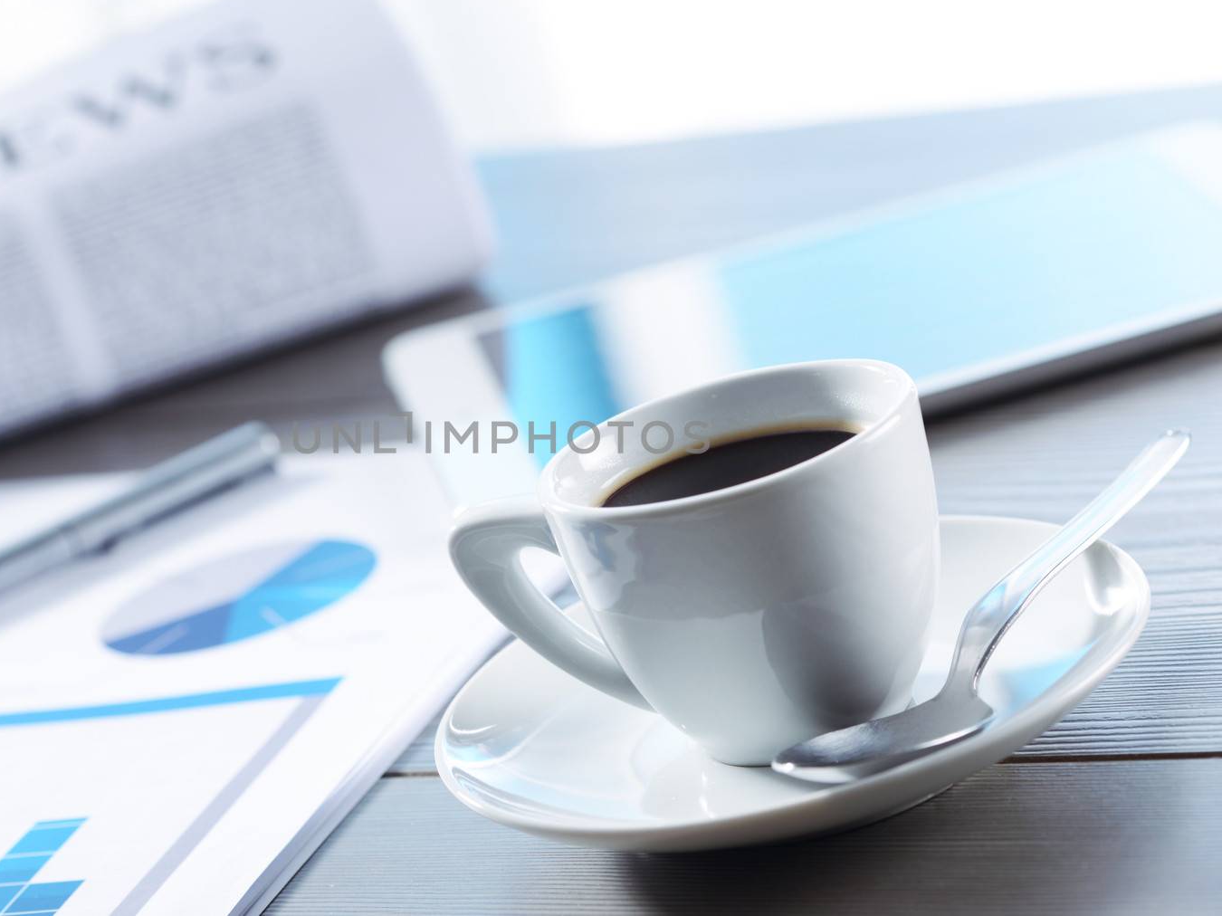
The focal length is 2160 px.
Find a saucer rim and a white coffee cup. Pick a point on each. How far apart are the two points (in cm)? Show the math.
Saucer rim: pixel (844, 792), depth ≈ 33.6 cm
White coffee cup: pixel (737, 563), depth ≈ 35.9 cm
Gap in the image plane ≈ 3.7 cm
Depth gap = 35.9 - 33.6 = 2.3 cm
Distance = √(gap in the image plane² + depth gap²) = √(3.7² + 2.3²) = 4.4 cm
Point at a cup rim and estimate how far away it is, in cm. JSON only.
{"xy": [744, 486], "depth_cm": 35.3}
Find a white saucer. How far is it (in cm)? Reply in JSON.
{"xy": [702, 800], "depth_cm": 36.9}
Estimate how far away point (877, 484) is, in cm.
36.2
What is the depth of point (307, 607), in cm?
51.6
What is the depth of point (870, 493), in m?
0.361
